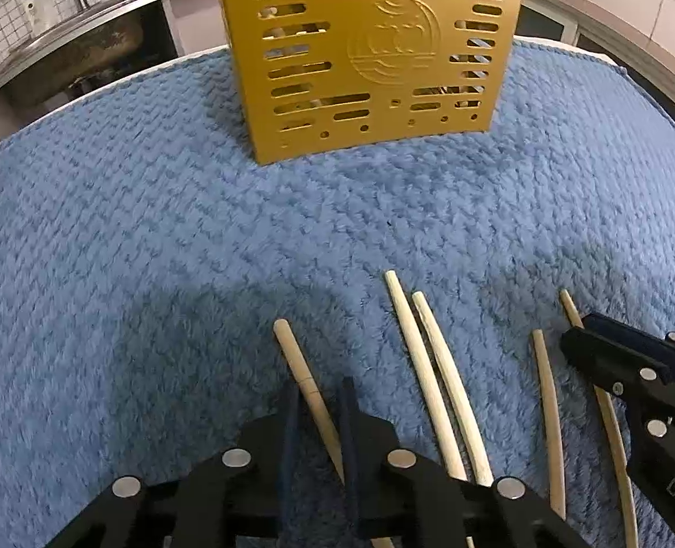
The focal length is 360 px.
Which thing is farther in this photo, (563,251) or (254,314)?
(563,251)

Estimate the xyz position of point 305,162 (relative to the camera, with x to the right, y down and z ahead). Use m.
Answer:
(-0.017, -0.060, 0.186)

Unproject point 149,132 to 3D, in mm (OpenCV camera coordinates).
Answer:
(-130, -102, 211)

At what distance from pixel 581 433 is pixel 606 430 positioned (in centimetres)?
1.5

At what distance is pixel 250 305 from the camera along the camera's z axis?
0.141 metres

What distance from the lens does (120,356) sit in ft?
0.419

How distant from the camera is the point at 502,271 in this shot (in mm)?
151

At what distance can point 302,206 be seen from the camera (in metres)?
0.170

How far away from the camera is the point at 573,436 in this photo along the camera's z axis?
11.1 cm

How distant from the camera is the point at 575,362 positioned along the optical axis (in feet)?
0.402

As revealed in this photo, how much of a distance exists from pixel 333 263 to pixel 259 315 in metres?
0.038

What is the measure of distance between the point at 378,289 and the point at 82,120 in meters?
0.299

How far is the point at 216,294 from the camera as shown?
0.471 ft

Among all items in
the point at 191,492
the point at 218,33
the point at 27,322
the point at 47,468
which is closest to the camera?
the point at 191,492

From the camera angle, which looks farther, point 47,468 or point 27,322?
point 27,322

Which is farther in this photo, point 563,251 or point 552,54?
point 552,54

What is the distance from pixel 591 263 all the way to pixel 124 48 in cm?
112.3

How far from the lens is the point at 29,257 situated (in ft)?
0.515

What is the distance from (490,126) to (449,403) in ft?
0.611

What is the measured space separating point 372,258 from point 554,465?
0.377 ft

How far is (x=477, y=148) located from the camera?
19.7cm

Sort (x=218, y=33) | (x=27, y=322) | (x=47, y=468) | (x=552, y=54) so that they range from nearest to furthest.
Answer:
1. (x=47, y=468)
2. (x=27, y=322)
3. (x=552, y=54)
4. (x=218, y=33)

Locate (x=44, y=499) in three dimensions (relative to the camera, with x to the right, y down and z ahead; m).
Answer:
(-0.126, 0.095, 0.090)
